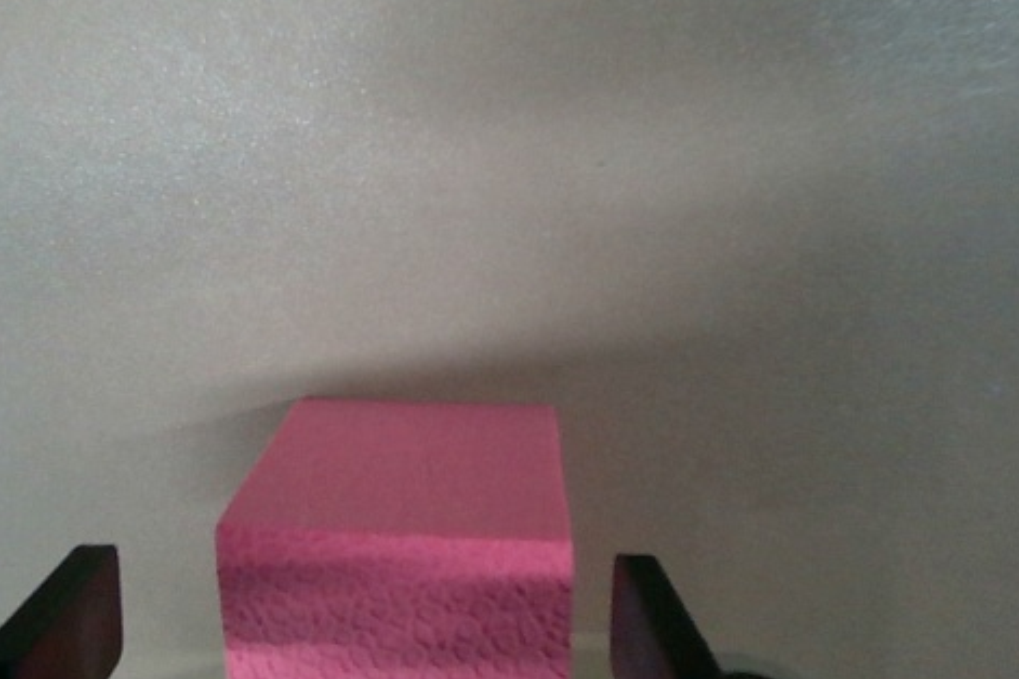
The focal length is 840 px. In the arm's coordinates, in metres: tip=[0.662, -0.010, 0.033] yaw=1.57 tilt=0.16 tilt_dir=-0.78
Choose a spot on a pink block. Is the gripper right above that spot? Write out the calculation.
Pink block: at (396, 535)
Where the gripper would land: (367, 596)
Error right in the image ~ 0.009 m
Error up in the image ~ 0.025 m
Image right, in the arm's axes = (cos(yaw), sin(yaw)) = (cos(1.57), sin(1.57)) = (0.001, 1.000)
Image up, in the arm's axes = (-sin(yaw), cos(yaw)) = (-1.000, 0.001)
Move = error right * image right + error up * image up = 0.009 * (0.001, 1.000) + 0.025 * (-1.000, 0.001) = (-0.025, 0.009) m
Goal = tip + move = (0.662, -0.010) + (-0.025, 0.009) = (0.637, -0.001) m
Length of the move = sqrt((-0.025)**2 + 0.009**2) = 0.027 m
Lined up (within 0.02 m)? 0.027 >= 0.02, so no
